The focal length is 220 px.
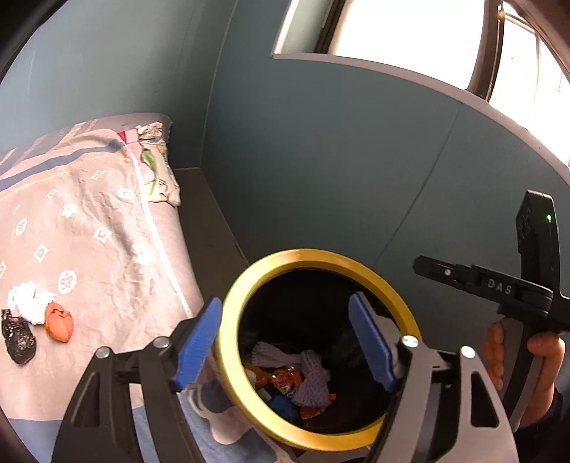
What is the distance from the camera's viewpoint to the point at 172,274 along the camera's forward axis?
1.017 feet

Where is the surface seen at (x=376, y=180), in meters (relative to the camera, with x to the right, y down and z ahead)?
(0.181, -0.123, 0.397)

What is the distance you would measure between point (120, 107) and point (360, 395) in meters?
1.77

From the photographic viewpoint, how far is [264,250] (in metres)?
0.84

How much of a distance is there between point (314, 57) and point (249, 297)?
2.025 feet

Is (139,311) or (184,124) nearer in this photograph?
(139,311)

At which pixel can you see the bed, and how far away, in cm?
(107, 249), 28.6 cm

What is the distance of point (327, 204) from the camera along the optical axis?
1.725ft

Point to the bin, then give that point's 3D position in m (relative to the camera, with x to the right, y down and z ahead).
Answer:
[227,341], at (-0.054, 0.094, 0.186)

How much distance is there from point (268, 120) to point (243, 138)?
0.748 ft

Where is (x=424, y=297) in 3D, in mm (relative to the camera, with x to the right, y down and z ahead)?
(261, 104, 341)

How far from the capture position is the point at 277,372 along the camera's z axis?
1.235 ft

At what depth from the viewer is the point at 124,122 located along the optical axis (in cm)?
80.5

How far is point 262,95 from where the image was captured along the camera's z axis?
68.9cm

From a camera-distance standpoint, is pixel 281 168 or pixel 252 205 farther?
pixel 252 205

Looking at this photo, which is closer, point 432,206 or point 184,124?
point 432,206

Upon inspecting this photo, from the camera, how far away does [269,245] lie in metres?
0.80

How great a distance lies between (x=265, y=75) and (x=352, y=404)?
99.0 cm

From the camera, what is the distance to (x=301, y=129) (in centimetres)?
55.2
